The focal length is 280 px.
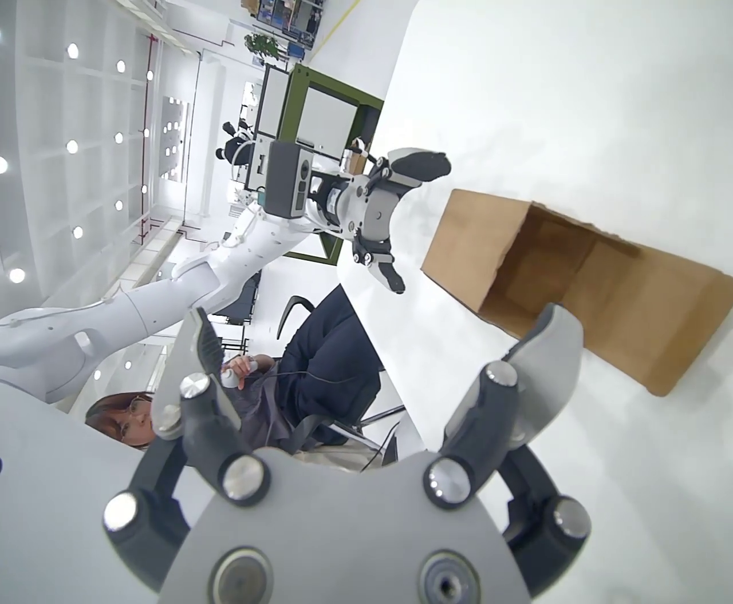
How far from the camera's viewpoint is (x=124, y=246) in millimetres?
5516

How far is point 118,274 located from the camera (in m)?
5.345

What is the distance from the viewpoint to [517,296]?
247mm

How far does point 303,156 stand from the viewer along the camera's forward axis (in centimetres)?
24.1

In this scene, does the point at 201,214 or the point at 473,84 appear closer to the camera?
the point at 473,84

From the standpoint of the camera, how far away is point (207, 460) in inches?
2.42

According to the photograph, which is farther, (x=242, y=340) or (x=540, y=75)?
(x=242, y=340)

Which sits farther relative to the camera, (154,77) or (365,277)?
(154,77)

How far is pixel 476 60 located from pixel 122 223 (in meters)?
7.498

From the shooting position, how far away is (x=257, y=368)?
0.894 metres

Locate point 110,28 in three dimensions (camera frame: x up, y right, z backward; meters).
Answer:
(4.559, -4.311, -4.083)

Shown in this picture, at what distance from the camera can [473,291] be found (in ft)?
0.661

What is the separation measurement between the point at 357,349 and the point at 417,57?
64.4 centimetres

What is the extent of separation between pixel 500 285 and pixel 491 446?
229 mm

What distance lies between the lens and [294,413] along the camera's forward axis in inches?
31.77

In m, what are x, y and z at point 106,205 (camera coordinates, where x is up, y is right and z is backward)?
(1.642, -4.937, -5.040)

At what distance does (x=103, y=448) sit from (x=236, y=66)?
7.107 meters

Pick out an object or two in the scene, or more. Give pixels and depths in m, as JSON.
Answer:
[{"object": "seated person", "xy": [299, 367], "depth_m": 0.871}]
